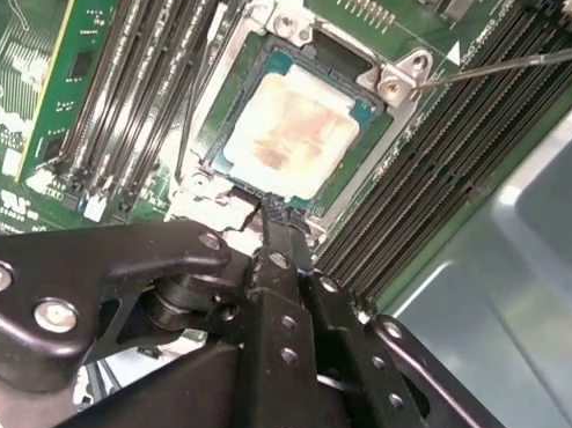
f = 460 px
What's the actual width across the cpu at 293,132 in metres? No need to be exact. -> 0.04m
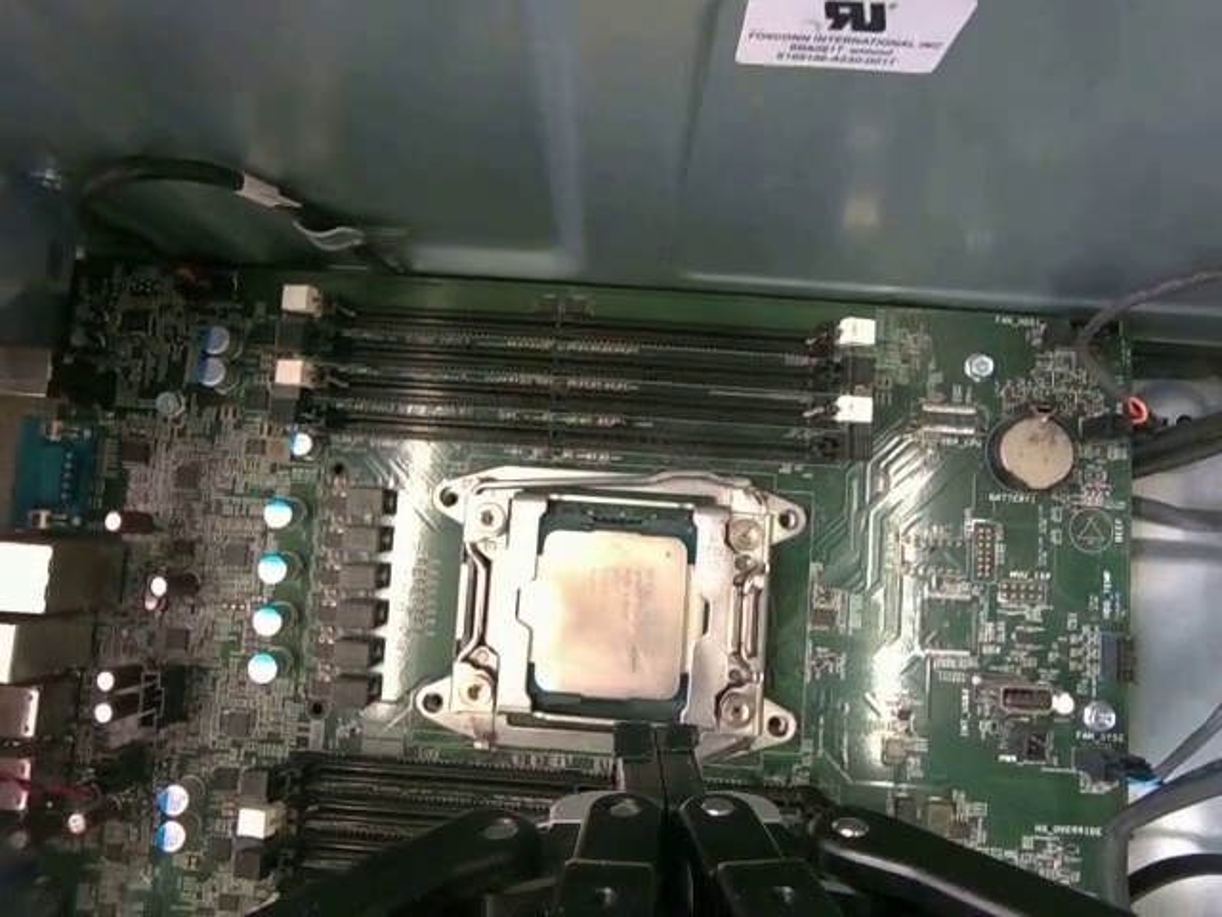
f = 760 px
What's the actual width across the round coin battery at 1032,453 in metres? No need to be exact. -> 0.02m
